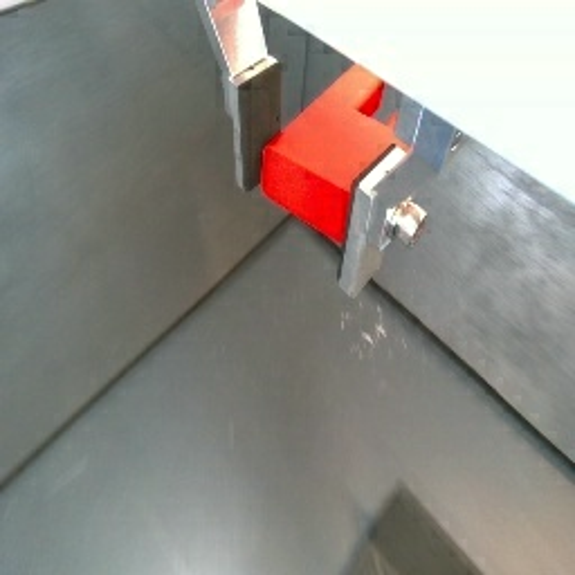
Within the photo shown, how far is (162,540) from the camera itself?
0.248 m

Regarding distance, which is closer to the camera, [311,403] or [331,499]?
[331,499]

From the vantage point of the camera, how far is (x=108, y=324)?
288 millimetres

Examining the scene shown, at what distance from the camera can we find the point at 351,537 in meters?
0.256

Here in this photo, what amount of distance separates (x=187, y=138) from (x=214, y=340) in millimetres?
139

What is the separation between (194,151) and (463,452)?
30.4 cm

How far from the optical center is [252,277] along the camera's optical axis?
0.356 meters

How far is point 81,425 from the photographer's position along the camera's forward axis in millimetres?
281

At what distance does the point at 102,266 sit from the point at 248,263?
0.138 meters

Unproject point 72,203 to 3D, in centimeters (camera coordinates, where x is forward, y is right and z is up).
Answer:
(26.8, -16.0, 5.0)

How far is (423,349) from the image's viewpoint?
1.082ft

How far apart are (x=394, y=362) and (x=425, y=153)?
0.804ft

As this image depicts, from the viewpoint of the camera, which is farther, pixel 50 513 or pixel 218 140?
pixel 218 140

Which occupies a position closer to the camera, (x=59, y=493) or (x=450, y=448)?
(x=59, y=493)

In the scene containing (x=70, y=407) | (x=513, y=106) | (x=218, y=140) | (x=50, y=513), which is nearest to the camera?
(x=513, y=106)

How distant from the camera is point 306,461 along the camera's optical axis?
0.278 metres

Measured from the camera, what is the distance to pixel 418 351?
0.329 meters

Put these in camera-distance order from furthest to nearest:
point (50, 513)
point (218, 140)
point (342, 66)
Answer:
point (342, 66), point (218, 140), point (50, 513)

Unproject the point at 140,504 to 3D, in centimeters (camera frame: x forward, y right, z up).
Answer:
(25.8, -10.4, -11.9)

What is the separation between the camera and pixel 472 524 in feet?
0.866

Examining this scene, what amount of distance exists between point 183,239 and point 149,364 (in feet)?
0.291

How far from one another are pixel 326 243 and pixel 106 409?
0.794ft

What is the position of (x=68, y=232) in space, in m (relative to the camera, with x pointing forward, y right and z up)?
(0.268, -0.163, 0.033)
